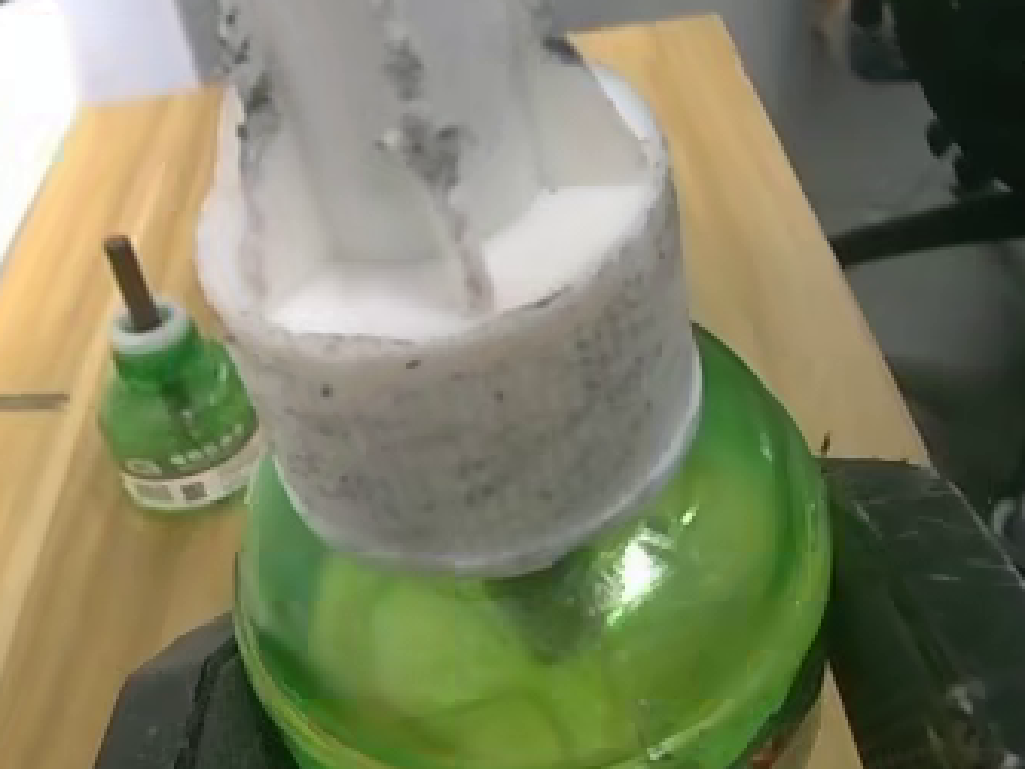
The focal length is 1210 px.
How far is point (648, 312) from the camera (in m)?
0.064
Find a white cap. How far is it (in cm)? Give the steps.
Pixel: (437, 245)
Endpoints: (217, 182), (664, 146)
Size in the image = sqrt((664 - 217)^2 + (182 - 146)^2) = 448 px
Physical size ≈ 2.4 cm
Distance = focal length * physical size / size in the image = 1210 * 2.4 / 448 = 6.5 cm
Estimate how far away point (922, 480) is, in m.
0.088
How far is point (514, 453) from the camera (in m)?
0.063
